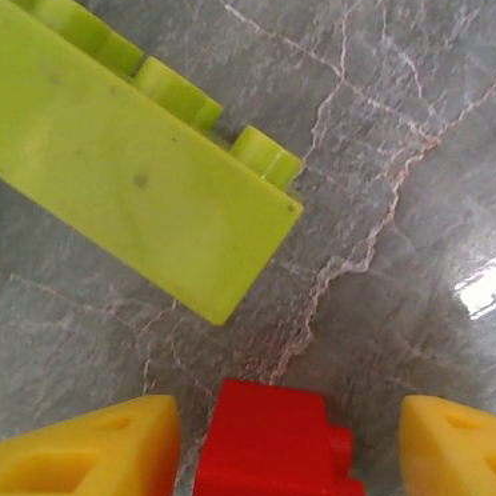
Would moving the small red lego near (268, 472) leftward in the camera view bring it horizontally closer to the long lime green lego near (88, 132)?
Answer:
Yes.
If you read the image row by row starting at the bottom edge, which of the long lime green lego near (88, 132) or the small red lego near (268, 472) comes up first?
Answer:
The small red lego.
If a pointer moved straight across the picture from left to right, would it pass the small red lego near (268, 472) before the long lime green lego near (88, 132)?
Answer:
No.
